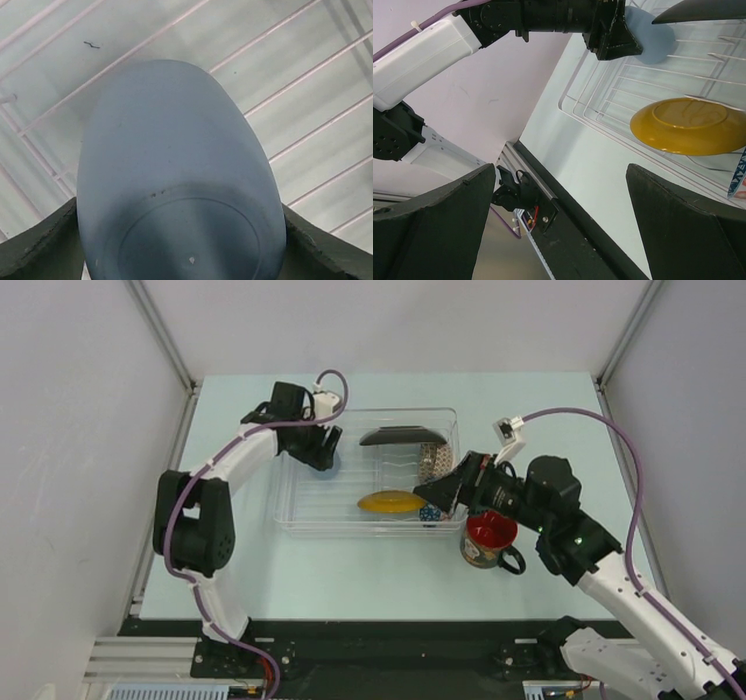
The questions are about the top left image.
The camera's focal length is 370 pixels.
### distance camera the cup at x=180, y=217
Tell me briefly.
That's 3.8 in.

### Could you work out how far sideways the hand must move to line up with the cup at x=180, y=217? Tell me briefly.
Maybe 0.1 in right.

